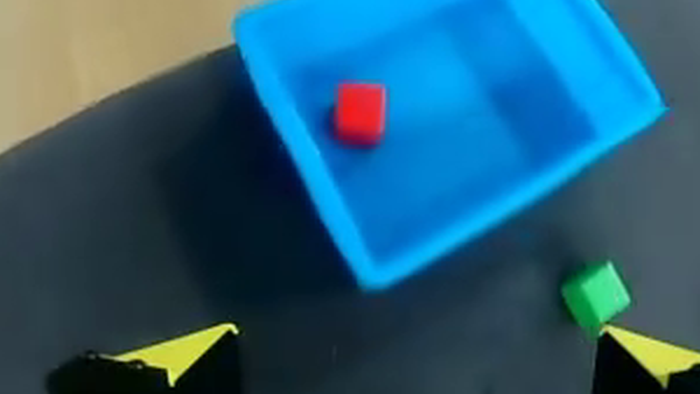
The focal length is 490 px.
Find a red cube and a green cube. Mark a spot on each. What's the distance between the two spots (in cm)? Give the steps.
Red cube: pixel (360, 99), depth ≈ 29.2 cm
Green cube: pixel (593, 294), depth ≈ 28.8 cm
Difference across the image ≈ 19.0 cm
Depth difference = 29.2 - 28.8 = 0.4 cm
Distance = √(difference across the image² + depth difference²) = √(19.0² + 0.4²) = 19.0 cm
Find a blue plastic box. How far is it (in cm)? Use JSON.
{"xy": [500, 61], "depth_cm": 36.0}
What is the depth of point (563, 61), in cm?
35.8
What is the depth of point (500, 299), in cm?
30.4
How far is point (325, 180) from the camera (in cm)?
23.5
